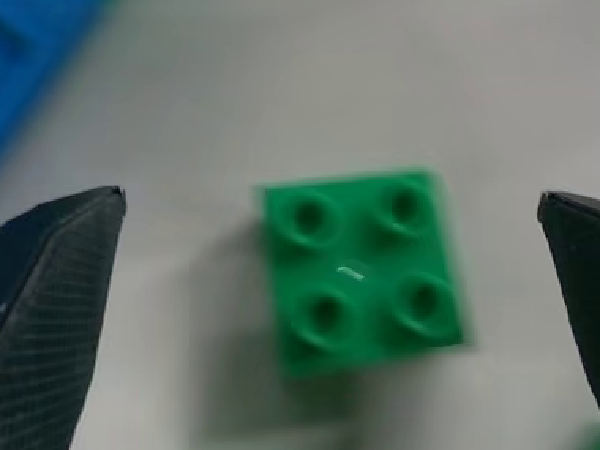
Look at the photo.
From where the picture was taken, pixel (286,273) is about 10.8 centimeters away.
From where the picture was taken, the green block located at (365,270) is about 10.7 centimeters away.
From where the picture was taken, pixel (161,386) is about 11.5 centimeters away.
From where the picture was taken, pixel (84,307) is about 8.3 centimeters away.
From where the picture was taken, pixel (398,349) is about 10.4 centimeters away.
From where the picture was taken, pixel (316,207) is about 11.0 centimeters away.
